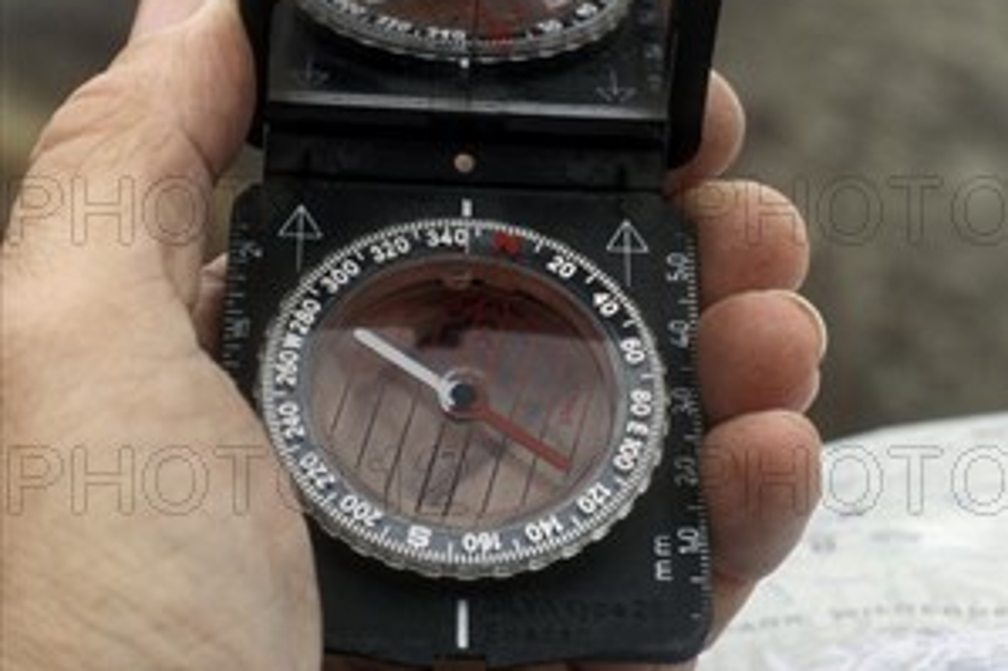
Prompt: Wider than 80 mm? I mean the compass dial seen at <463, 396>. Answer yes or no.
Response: no

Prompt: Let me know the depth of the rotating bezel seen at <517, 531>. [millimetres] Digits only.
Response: 385

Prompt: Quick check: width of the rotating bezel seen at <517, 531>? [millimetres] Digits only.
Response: 49

